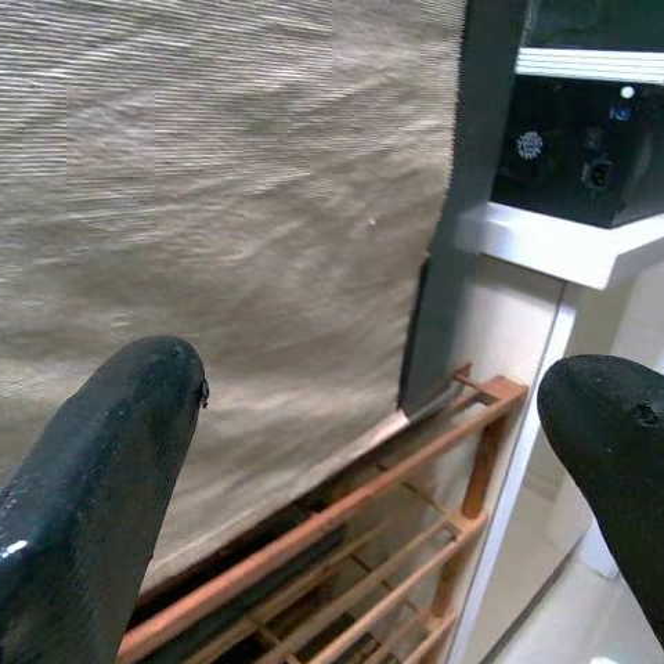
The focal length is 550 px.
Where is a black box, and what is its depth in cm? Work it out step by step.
Location: (598, 151)
Edges: (584, 223), (614, 82)
Size in the image = √((614 − 584)² + (223 − 82)²) = 144 px
Physical size ≈ 14.2 cm
Depth = focal length × physical size / size in the image = 550 × 14.2 / 144 = 54.2 cm
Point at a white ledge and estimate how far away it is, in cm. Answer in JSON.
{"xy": [591, 256], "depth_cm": 50.5}
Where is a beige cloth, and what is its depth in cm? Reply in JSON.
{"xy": [216, 173], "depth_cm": 24.0}
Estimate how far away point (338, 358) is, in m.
0.357
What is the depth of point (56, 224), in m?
0.203
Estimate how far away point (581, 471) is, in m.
0.089
